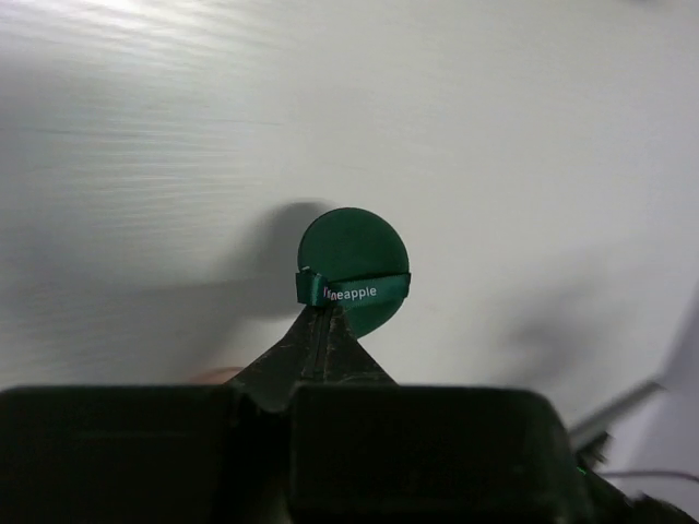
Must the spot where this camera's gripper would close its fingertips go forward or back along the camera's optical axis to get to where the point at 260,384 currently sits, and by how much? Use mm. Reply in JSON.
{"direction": "back", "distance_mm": 71}

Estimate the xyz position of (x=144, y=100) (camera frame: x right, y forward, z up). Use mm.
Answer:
(-60, 130, 51)

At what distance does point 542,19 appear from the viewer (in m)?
0.22

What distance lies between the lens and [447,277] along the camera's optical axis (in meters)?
0.25

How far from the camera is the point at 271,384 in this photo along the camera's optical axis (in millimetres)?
78

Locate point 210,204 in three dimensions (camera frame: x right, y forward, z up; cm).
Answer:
(-4.7, 15.5, 2.2)

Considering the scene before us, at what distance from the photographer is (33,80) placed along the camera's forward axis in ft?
0.37

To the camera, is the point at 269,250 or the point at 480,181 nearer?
the point at 269,250

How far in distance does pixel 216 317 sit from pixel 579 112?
251 mm

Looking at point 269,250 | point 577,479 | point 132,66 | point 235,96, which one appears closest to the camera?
point 577,479

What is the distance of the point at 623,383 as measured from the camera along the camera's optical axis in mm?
572

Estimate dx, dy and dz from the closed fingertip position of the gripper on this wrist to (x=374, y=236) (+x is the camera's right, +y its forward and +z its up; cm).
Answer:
(1.7, 0.4, 2.7)

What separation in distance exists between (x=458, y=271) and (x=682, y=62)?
251 millimetres

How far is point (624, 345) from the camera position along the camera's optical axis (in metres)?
0.51

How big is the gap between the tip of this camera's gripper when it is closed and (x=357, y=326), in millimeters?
13

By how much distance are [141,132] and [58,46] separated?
2.9cm

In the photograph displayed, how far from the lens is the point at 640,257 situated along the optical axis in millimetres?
426

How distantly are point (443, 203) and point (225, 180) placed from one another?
0.394 ft

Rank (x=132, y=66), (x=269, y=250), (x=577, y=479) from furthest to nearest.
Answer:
(x=269, y=250), (x=132, y=66), (x=577, y=479)

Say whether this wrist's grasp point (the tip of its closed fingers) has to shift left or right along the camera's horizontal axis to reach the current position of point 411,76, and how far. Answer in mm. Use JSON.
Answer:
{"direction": "right", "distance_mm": 35}

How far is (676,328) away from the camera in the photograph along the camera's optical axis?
62.3 centimetres

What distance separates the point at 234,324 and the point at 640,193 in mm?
369

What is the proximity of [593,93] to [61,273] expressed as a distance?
303 millimetres

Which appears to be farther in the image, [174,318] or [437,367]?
[437,367]

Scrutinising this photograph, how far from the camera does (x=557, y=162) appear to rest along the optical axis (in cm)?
27.4

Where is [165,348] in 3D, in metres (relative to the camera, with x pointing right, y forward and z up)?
(-0.068, 0.166, -0.032)

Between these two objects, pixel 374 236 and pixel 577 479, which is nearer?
pixel 577 479
